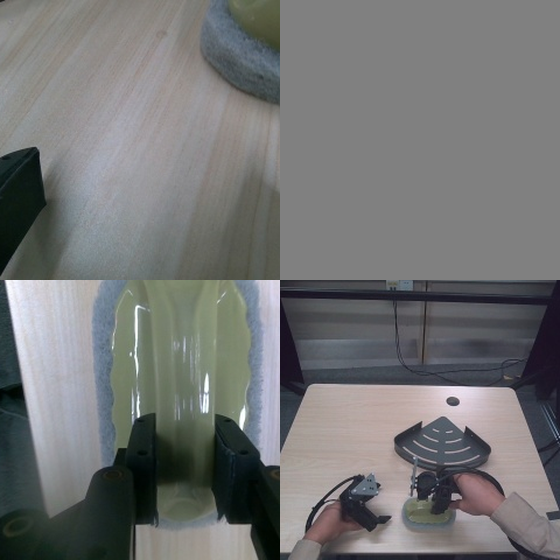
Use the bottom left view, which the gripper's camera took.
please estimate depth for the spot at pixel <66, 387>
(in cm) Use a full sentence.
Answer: The z-distance from the camera to the spot at pixel <66, 387> is 15.6 cm.
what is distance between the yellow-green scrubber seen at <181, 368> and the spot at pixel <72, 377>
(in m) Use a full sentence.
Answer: Going straight from the yellow-green scrubber seen at <181, 368> to the spot at pixel <72, 377> covers 0.085 m.
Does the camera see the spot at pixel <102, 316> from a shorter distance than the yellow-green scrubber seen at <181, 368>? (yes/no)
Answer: no
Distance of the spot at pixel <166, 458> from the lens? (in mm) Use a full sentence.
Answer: Relative to the camera, the spot at pixel <166, 458> sits at a depth of 93 mm.
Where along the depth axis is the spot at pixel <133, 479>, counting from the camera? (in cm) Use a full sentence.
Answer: The distance from the camera to the spot at pixel <133, 479> is 7.2 cm.
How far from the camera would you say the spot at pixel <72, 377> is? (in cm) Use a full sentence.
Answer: Seen from the camera, the spot at pixel <72, 377> lies at a depth of 15.4 cm.
